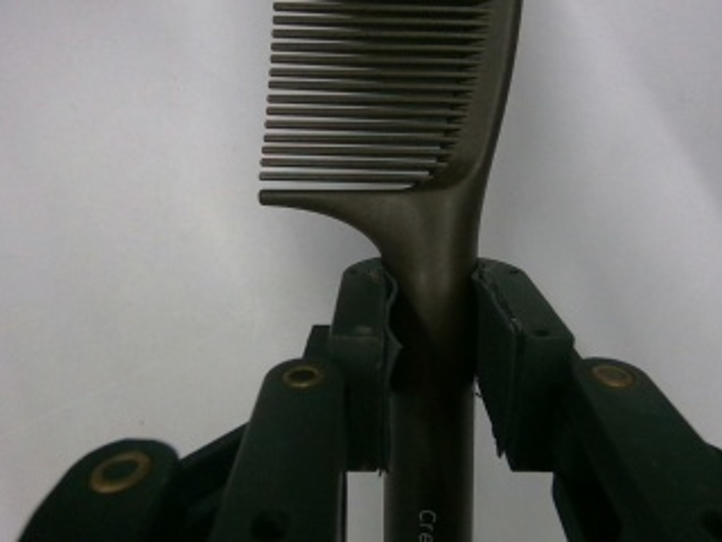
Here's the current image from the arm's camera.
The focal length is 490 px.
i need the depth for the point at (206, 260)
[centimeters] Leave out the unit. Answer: 14.5
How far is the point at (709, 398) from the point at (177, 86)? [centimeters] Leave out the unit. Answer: 17.9
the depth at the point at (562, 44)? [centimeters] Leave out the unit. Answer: 14.5
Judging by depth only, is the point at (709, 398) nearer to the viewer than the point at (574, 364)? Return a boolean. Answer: False
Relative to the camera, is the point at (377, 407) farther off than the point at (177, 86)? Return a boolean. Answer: False
